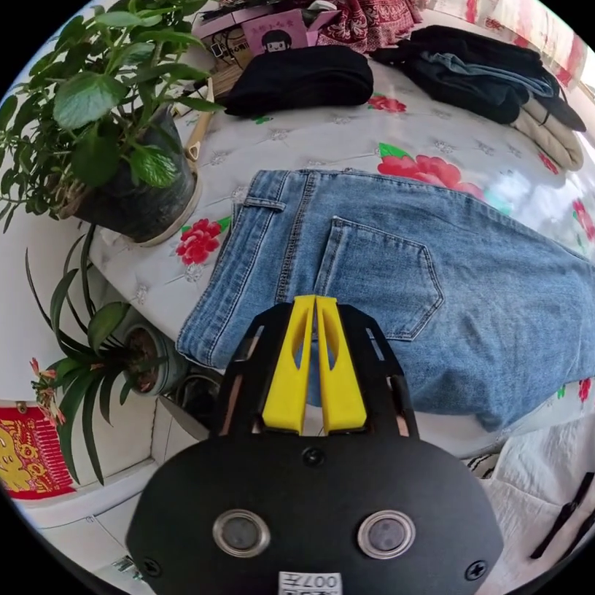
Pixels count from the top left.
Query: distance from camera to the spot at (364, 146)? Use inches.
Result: about 10.1 inches
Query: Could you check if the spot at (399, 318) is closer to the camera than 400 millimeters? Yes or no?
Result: yes
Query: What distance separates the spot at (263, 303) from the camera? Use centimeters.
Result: about 21.0 centimeters
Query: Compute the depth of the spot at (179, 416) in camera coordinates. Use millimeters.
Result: about 573 millimeters
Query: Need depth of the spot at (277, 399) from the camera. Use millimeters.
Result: about 68 millimeters
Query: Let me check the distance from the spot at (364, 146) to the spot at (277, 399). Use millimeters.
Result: about 347 millimeters
